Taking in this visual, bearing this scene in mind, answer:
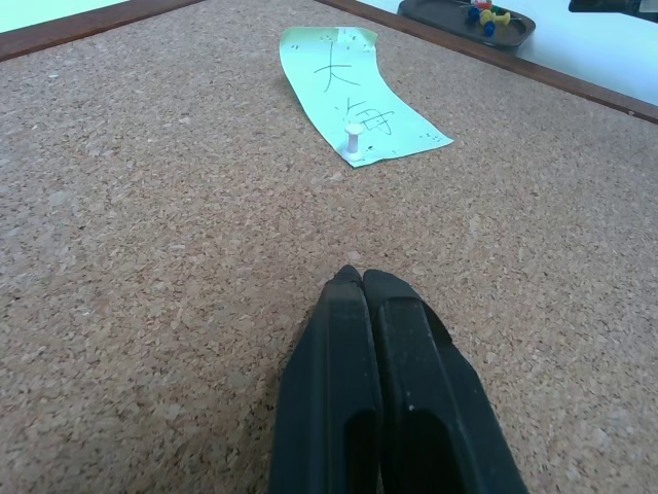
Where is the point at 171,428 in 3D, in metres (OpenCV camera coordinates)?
(-0.031, 0.035, 0.079)

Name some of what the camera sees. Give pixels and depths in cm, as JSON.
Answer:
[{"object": "white-headed pushpin", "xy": [353, 136], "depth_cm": 14.7}, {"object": "green note", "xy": [355, 94], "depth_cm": 17.7}]

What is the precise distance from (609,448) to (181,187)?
0.129m

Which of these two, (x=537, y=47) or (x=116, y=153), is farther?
(x=537, y=47)

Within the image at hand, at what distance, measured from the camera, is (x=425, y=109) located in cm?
18.0

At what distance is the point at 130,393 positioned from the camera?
0.082 metres

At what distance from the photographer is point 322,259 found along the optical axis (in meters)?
0.113

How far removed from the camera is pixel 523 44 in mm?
275

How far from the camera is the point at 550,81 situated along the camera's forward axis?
0.734 ft

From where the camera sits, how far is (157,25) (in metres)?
0.198

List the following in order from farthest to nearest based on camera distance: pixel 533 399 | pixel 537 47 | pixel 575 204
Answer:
pixel 537 47 → pixel 575 204 → pixel 533 399

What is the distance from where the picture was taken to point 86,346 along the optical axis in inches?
3.43

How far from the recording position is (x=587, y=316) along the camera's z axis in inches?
4.48

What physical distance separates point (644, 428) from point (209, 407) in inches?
3.90

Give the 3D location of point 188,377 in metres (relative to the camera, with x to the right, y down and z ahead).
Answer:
(-0.030, 0.027, 0.086)

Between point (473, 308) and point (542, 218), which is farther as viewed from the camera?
point (542, 218)

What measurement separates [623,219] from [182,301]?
154 mm

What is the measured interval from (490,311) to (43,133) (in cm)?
15.0
